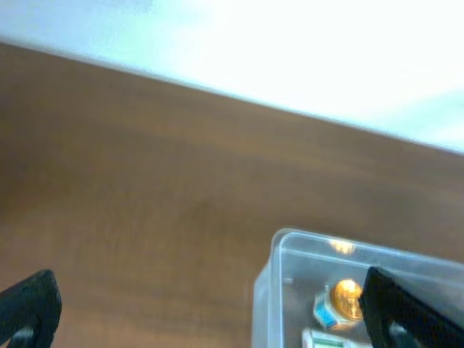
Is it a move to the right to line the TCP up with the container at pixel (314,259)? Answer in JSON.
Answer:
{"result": true}
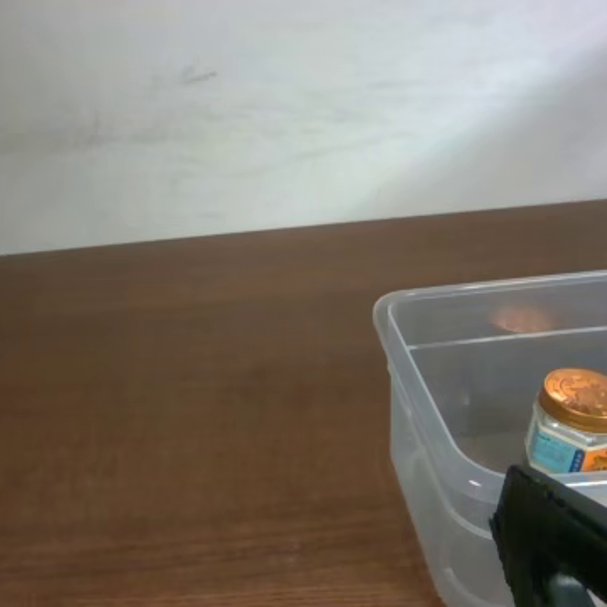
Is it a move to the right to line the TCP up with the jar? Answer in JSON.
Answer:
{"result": true}
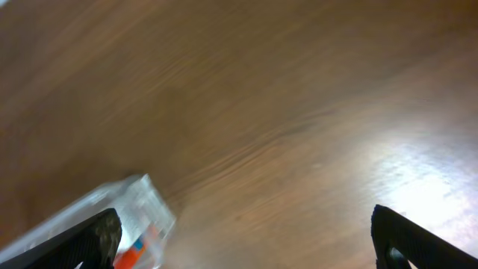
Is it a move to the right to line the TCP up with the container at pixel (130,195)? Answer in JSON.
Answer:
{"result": false}
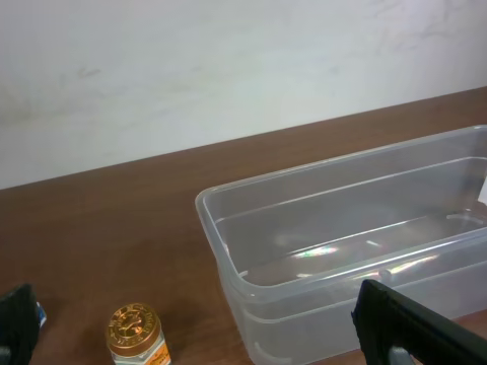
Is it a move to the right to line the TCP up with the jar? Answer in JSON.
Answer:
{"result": false}
